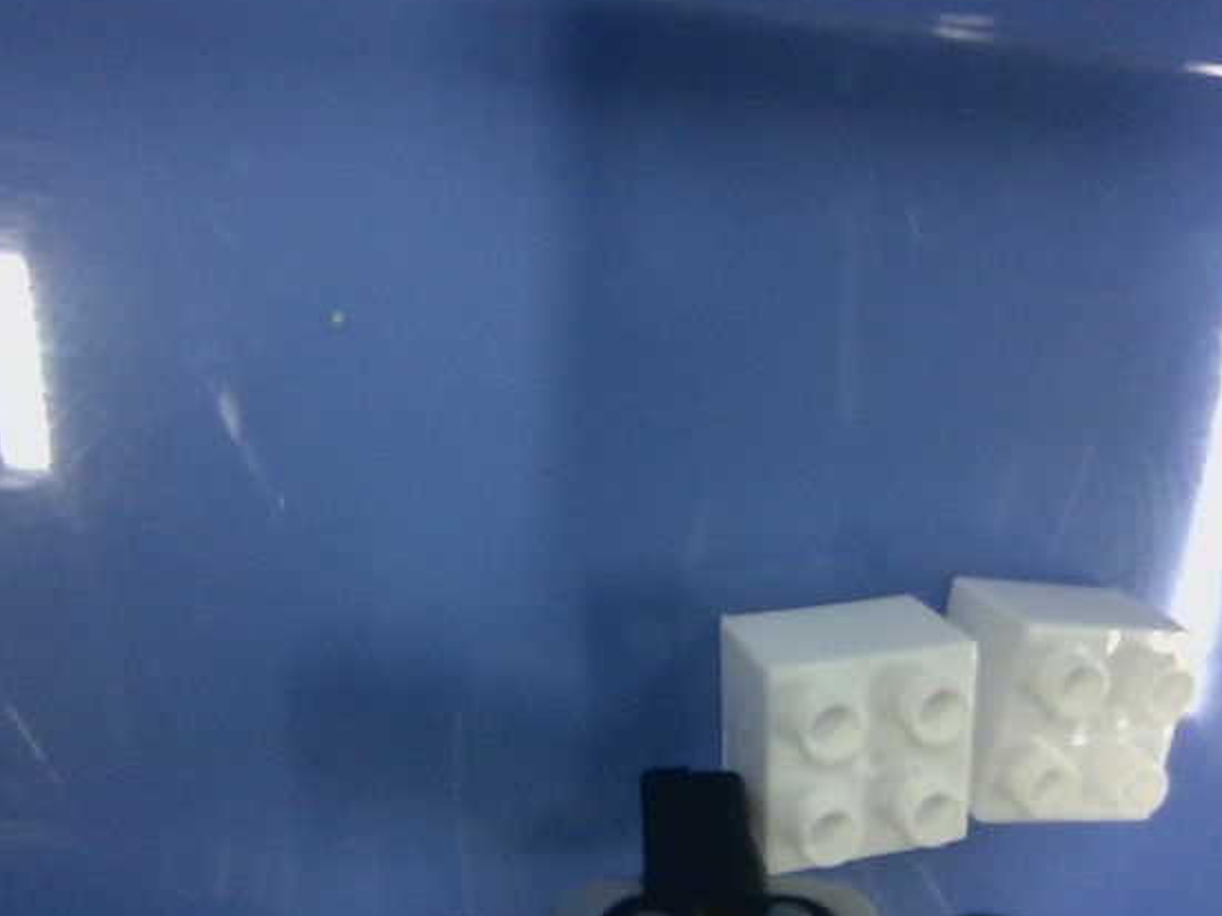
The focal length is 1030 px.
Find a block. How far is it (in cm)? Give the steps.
Pixel: (848, 697)
Edge pixels: (838, 603), (865, 855)
Size in the image = √((865 − 838)² + (855 − 603)²) = 253 px
Physical size ≈ 3.7 cm
Distance = focal length × physical size / size in the image = 1030 × 3.7 / 253 = 15.1 cm
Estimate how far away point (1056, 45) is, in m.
0.148
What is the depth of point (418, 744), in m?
0.151
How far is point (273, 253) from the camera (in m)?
0.131
